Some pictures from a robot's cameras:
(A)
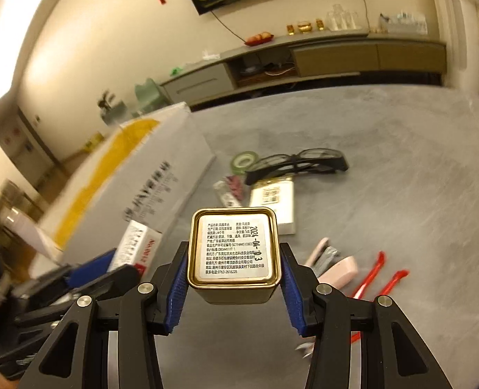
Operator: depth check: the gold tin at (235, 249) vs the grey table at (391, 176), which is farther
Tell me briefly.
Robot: Farther: the grey table
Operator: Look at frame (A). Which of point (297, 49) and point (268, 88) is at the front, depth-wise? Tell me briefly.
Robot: Point (297, 49) is closer.
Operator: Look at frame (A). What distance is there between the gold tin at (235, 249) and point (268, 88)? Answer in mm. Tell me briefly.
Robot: My estimate is 1746 millimetres.
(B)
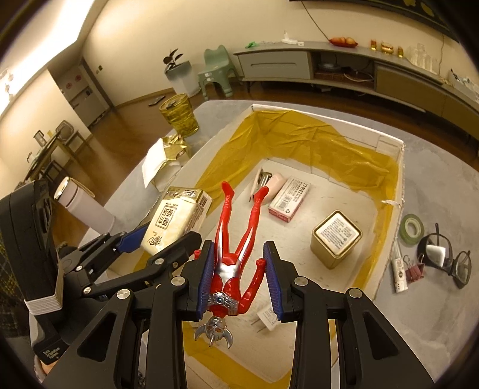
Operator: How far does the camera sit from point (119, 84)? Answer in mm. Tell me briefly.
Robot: 2839 millimetres or so.
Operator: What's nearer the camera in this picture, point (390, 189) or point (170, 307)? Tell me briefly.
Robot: It's point (170, 307).
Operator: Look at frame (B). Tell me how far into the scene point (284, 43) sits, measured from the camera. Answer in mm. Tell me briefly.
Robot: I'd estimate 1089 millimetres.
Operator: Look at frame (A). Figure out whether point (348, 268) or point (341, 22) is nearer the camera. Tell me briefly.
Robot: The closer one is point (348, 268).
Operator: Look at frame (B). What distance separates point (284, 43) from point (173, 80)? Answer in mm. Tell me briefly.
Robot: Straight line: 1329 millimetres.
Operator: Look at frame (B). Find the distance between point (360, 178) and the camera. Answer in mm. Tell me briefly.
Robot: The camera is 221 millimetres from point (360, 178).
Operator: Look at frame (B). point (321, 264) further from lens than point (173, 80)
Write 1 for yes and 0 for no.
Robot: 0
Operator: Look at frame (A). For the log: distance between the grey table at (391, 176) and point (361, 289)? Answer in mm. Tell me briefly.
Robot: About 157 millimetres apart.
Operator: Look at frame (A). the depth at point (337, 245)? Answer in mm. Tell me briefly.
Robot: 207 millimetres.
